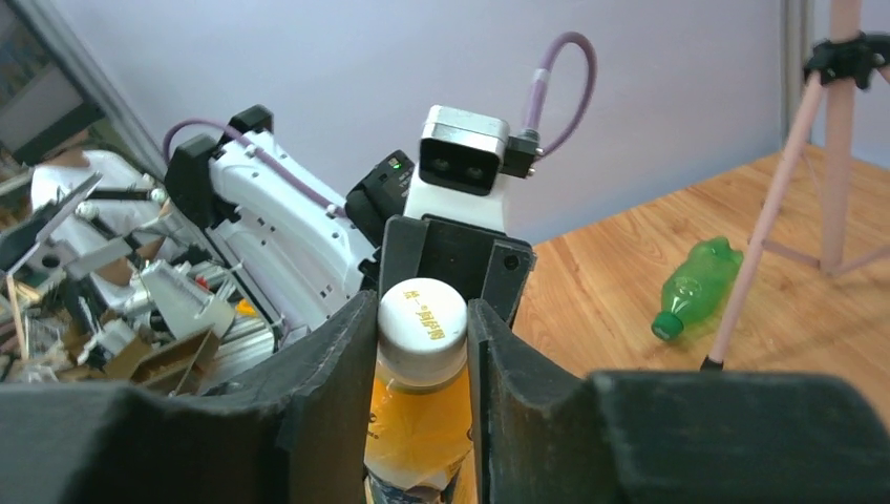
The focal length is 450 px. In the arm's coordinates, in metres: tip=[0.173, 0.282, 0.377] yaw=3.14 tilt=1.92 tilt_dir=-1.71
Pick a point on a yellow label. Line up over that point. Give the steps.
Yellow label: at (418, 445)
Spot straight below the gripper: (422, 303)
Error right in the picture ≈ -0.017 m
Error up in the picture ≈ -0.020 m
Picture right, in the arm's axes = (cos(yaw), sin(yaw)) = (cos(3.14), sin(3.14)) = (-1.000, 0.002)
Picture up, in the arm's axes = (-sin(yaw), cos(yaw)) = (-0.002, -1.000)
Move = error right × picture right + error up × picture up = -0.017 × (-1.000, 0.002) + (-0.020) × (-0.002, -1.000) = (0.017, 0.020) m
Goal = tip + move = (0.173, 0.282) + (0.017, 0.020) = (0.190, 0.302) m
Distance to move = √(0.017² + 0.020²) = 0.026 m
Lined up to begin with (within 0.02 m)? 0.026 ≥ 0.02, so no
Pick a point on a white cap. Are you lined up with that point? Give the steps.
White cap: at (421, 312)
Spot straight below the gripper: (422, 303)
Error right in the picture ≈ 0.001 m
Error up in the picture ≈ -0.008 m
Picture right, in the arm's axes = (cos(yaw), sin(yaw)) = (cos(3.14), sin(3.14)) = (-1.000, 0.002)
Picture up, in the arm's axes = (-sin(yaw), cos(yaw)) = (-0.002, -1.000)
Move = error right × picture right + error up × picture up = 0.001 × (-1.000, 0.002) + (-0.008) × (-0.002, -1.000) = (-0.001, 0.008) m
Goal = tip + move = (0.173, 0.282) + (-0.001, 0.008) = (0.172, 0.290) m
Distance to move = √((-0.001)² + 0.008²) = 0.008 m
Lined up (within 0.02 m)? 0.008 < 0.02, so yes
